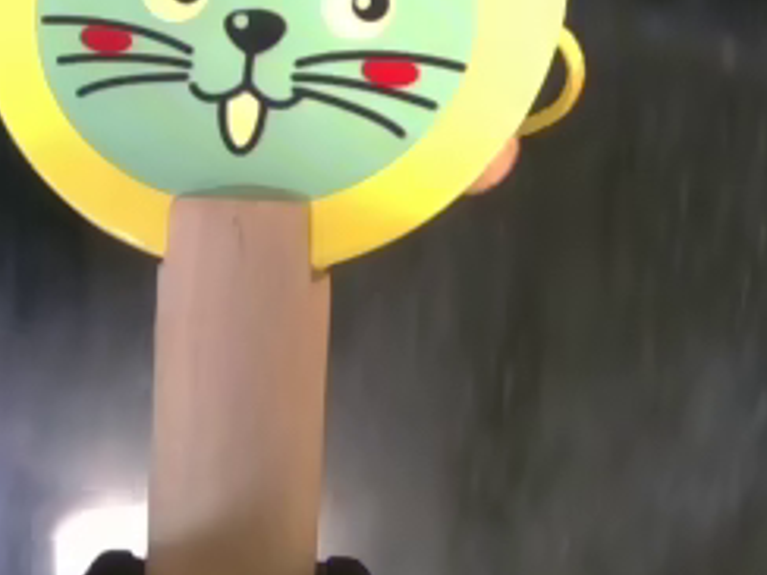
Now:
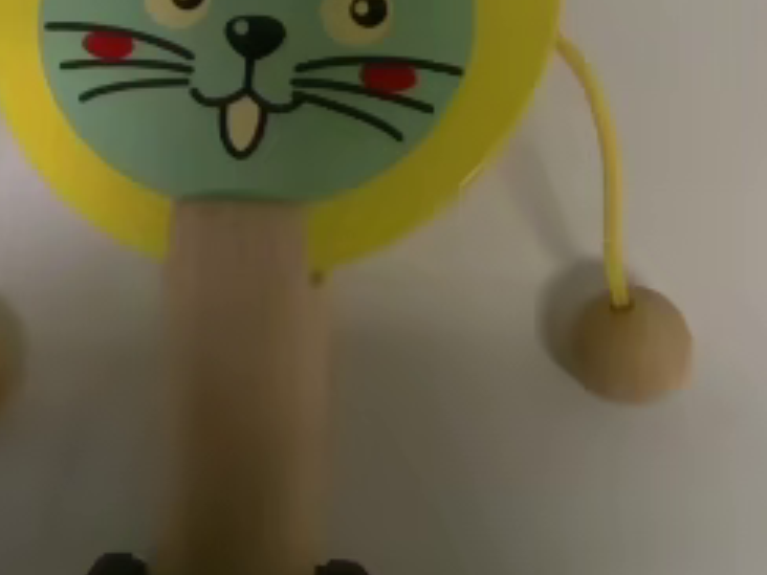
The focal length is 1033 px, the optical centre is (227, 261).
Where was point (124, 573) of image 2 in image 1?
on the gripper
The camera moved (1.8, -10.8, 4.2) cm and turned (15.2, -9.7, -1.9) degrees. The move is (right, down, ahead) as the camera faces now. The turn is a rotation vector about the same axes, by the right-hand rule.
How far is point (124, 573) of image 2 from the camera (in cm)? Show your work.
Same point in image 1: it moves with the camera, so can't triangulate
Estimated depth ≈ 9.4 cm
